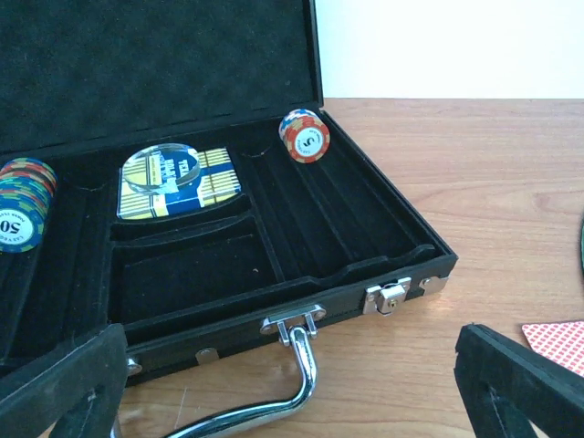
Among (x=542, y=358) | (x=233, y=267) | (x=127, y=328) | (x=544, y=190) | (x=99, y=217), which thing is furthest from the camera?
(x=544, y=190)

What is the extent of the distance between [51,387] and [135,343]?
10.8 centimetres

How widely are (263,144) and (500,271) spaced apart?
21.4cm

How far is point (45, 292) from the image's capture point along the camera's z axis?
0.695 ft

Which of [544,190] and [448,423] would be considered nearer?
[448,423]

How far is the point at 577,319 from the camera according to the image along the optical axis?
206 millimetres

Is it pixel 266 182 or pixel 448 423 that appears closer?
pixel 448 423

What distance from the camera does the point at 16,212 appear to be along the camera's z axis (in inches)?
9.54

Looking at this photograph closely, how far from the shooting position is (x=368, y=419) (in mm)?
170

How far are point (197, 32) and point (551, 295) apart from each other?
32.6 centimetres

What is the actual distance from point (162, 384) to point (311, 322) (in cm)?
8.5

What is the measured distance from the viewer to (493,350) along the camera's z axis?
7.8 cm

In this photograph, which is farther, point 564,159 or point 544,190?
point 564,159

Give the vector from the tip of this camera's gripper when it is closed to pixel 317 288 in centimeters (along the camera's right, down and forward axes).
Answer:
(1.4, 0.1, 9.1)

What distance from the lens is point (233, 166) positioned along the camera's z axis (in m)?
0.293

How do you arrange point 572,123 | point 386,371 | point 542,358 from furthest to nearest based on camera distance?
1. point 572,123
2. point 386,371
3. point 542,358

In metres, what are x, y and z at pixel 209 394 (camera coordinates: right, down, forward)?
(-0.040, 0.088, 0.181)

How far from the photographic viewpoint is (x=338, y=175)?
294 mm

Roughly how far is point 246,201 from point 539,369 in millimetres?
217

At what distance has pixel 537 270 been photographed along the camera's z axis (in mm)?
234

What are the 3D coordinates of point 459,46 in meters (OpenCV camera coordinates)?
(0.188, -0.191, 0.388)

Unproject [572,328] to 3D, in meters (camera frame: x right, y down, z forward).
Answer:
(0.161, 0.061, 0.201)

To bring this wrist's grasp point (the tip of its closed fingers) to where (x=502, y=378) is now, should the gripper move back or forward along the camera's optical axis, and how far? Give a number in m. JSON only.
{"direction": "back", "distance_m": 0.020}

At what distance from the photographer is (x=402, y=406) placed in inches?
6.85

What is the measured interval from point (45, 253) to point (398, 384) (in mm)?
235

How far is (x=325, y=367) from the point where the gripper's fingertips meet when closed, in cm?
10.6

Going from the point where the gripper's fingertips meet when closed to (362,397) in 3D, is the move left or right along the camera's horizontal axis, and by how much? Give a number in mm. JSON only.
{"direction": "right", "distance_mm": 36}
